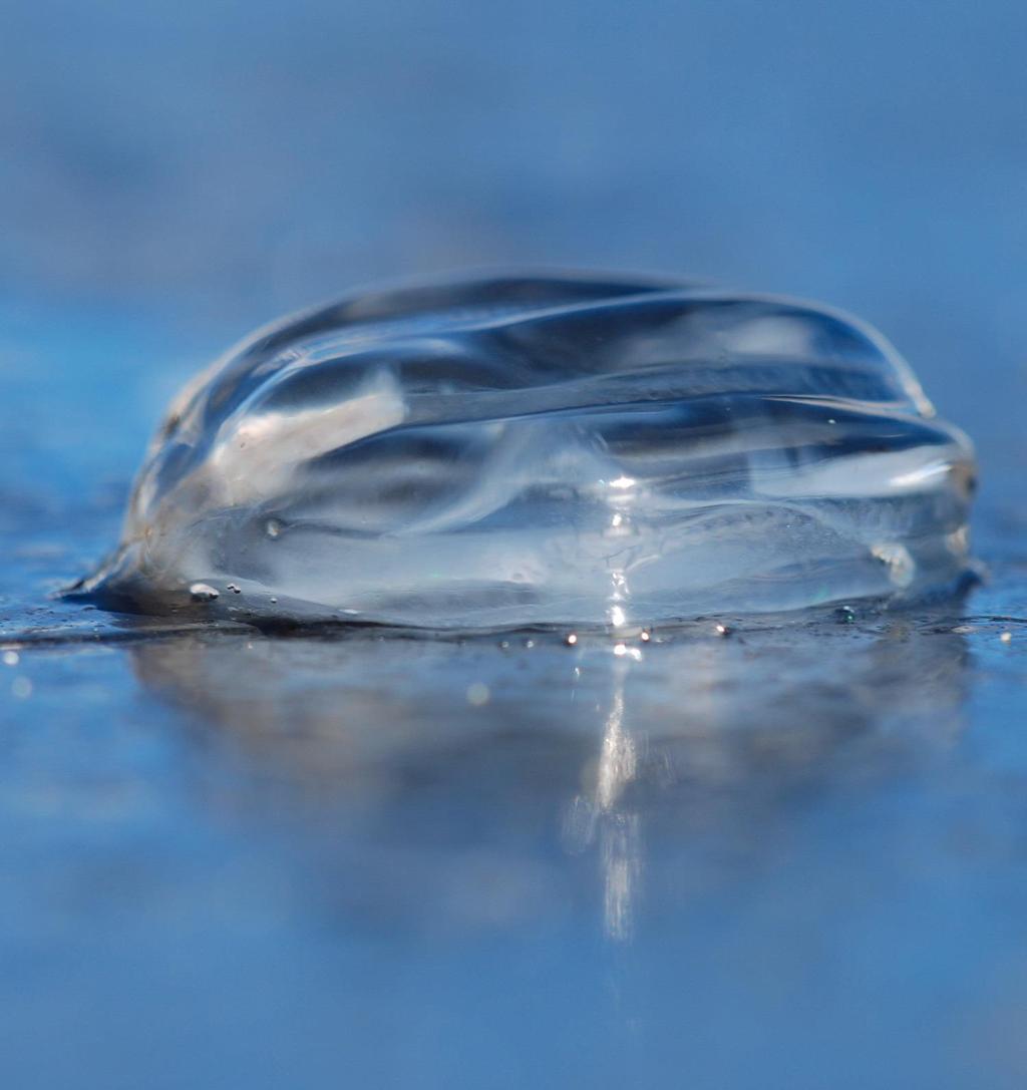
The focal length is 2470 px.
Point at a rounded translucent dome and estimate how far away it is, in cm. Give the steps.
Position in the image: (548, 465)
Endpoints: (135, 485), (966, 446)
Size in the image = √((966 - 135)² + (485 - 446)²) = 832 px
Actual size ≈ 2.9 cm
Distance from the camera = focal length · actual size / size in the image = 2470 · 2.9 / 832 = 8.6 cm
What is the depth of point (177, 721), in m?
0.073
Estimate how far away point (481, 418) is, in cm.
8.6
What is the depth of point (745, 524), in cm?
8.5
